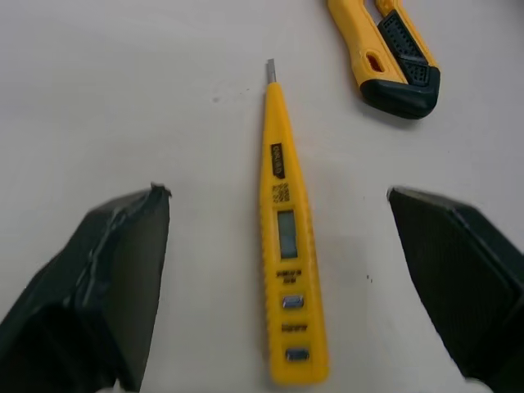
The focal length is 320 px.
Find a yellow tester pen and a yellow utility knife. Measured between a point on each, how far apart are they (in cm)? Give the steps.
Yellow tester pen: at (299, 360), depth ≈ 9.6 cm
Yellow utility knife: at (395, 69), depth ≈ 14.7 cm
Offset in the image plane ≈ 11.9 cm
Depth offset = 14.7 − 9.6 = 5.1 cm
Distance = √(offset in the image plane² + depth offset²) = √(11.9² + 5.1²) = 12.9 cm
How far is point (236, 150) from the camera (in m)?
0.13
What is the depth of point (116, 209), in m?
0.07
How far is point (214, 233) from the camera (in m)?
0.12
